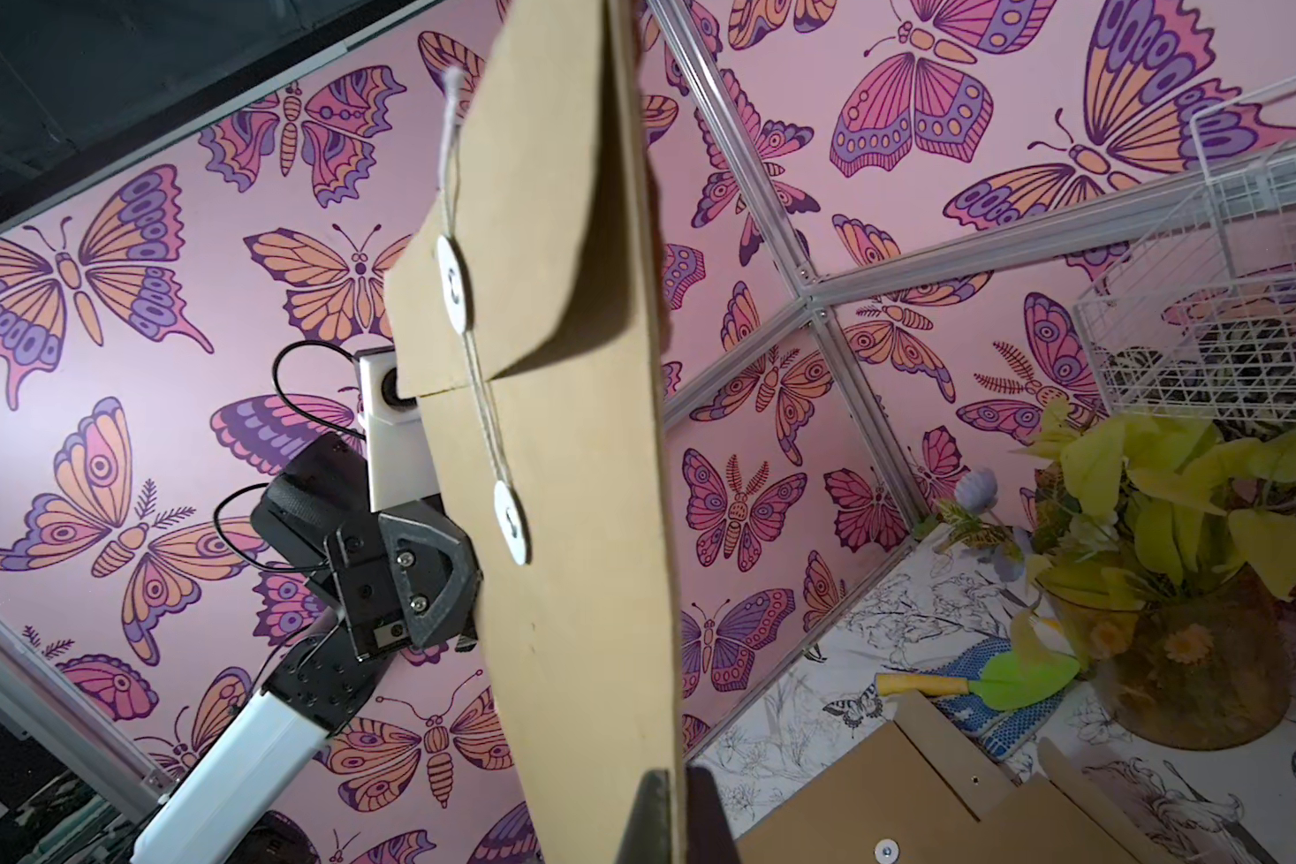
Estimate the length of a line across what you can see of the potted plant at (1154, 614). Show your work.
Real span ≈ 27.1 cm
Opposite edges: (1119, 721), (1219, 424)
Span in the image = sqrt((1219 - 1119)^2 + (721 - 424)^2) = 313 px
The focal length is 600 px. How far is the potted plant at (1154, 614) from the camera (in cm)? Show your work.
Distance from the camera = focal length * real span / span in the image = 600 * 27.1 / 313 = 51.9 cm
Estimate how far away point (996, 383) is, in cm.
72.1
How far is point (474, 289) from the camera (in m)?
0.137
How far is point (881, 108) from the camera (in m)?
0.632
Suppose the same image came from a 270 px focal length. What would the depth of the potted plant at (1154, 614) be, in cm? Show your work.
Distance from the camera = focal length * real span / span in the image = 270 * 27.1 / 313 = 23.4 cm
